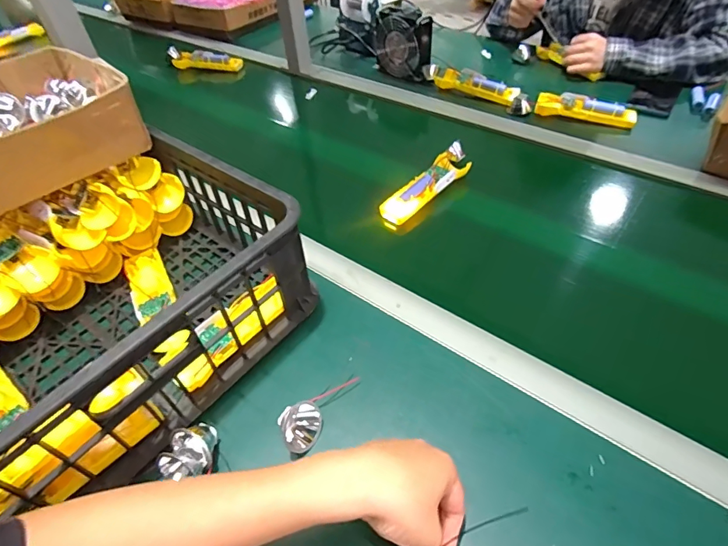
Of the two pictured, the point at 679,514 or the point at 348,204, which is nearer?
the point at 679,514

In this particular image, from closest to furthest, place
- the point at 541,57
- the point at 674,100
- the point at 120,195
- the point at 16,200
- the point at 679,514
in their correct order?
the point at 679,514
the point at 16,200
the point at 120,195
the point at 674,100
the point at 541,57

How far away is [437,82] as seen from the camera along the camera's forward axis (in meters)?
0.89

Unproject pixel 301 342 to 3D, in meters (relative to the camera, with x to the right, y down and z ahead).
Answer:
(-0.069, 0.077, 0.484)

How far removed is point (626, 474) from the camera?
14.69 inches

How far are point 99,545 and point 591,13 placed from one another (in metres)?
1.27

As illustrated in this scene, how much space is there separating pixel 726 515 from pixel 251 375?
0.43 metres

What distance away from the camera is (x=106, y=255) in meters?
0.54

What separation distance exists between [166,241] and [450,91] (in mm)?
625

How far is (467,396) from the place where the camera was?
1.403 feet

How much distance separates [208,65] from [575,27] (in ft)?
2.85

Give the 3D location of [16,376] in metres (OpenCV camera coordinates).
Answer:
(-0.370, 0.110, 0.468)

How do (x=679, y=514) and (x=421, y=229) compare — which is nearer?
(x=679, y=514)

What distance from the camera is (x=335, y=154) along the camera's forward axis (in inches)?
49.02

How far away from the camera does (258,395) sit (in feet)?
1.46

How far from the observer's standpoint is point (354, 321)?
0.50m

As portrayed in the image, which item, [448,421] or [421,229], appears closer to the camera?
[448,421]

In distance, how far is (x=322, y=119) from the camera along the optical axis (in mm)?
1173

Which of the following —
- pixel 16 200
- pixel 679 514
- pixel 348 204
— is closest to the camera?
pixel 679 514

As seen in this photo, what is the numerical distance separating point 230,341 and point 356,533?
0.703 feet

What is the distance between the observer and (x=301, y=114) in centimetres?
114.4

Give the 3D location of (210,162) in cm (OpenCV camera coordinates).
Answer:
(-17.4, -12.5, 49.9)

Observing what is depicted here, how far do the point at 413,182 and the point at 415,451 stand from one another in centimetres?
41.5
